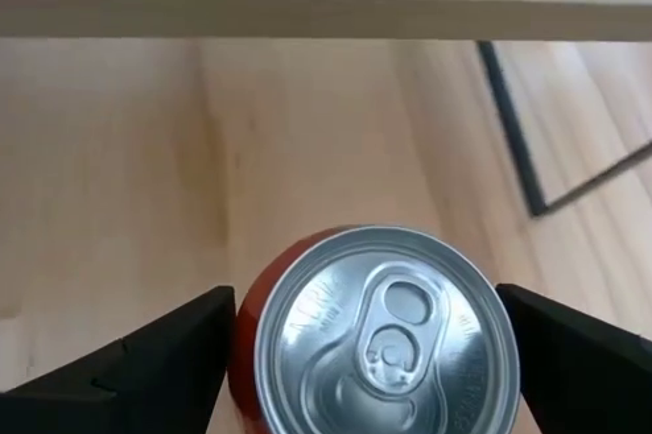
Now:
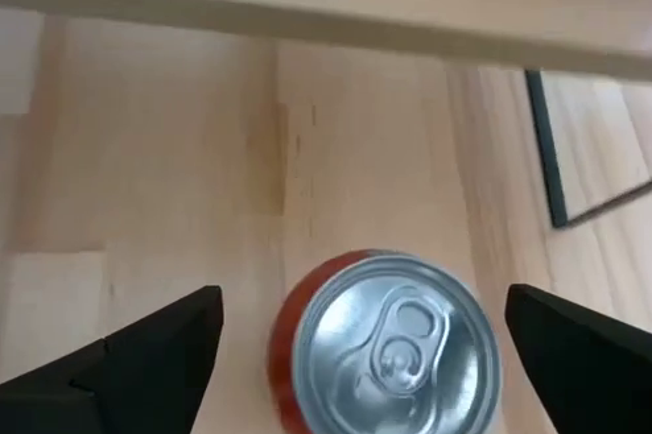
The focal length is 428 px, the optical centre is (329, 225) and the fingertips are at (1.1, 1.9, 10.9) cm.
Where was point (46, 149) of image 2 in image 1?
out of view
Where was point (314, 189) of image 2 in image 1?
[261, 211]
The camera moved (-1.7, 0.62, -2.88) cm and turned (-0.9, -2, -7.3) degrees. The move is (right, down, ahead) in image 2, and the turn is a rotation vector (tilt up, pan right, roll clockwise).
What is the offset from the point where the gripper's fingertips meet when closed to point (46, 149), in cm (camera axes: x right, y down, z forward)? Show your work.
Match in image 1: out of view, so can't triangulate
Depth by eye: about 22.8 cm
Right of the camera = (x - centre x) * depth / focal length = (46 - 329) * 22.8 / 428 = -15.1 cm
Down from the camera = (y - centre y) * depth / focal length = (149 - 225) * 22.8 / 428 = -4.0 cm
Offset = (right, down, depth) - fingertips = (-15.1, -4.0, 22.8) - (1.1, 1.9, 10.9) = (-16.2, -5.9, 11.9) cm
Would closing now pinch that exact spot? no
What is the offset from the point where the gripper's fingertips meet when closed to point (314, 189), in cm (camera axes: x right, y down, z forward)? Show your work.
Match in image 1: (261, 211)
Lens distortion: small
Corrected for the turn = (261, 211) rotated by (0.9, 2, 7.3) degrees = (279, 197)
Disparity in x = 279 - 314 = -35 px
Pixels from centre = 279 - 329 = -50 px
Depth = (focal length * move right - pixels from centre * move ahead) / disparity = (428 * (-1.7) - (-50) * (-2.88)) / (-35) = (-727.6 - 144) / (-35) = -871.6 / (-35) = 24.9 cm
Right of the camera = (x - centre x) * depth / focal length = (314 - 329) * 24.9 / 428 = -0.9 cm
Down from the camera = (y - centre y) * depth / focal length = (189 - 225) * 24.9 / 428 = -2.1 cm
Offset = (right, down, depth) - fingertips = (-0.9, -2.1, 24.9) - (1.1, 1.9, 10.9) = (-2.0, -4.0, 14.0) cm
Would closing now pinch that exact spot? no
